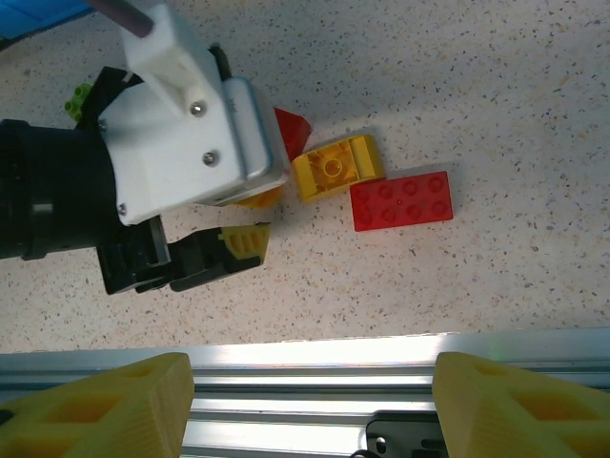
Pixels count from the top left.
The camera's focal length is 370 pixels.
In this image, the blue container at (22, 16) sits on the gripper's left.
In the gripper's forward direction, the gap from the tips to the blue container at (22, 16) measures 30.2 cm.
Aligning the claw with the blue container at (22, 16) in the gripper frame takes 24.9 cm to the left and 9.8 cm up.
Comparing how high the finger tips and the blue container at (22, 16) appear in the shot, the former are lower.
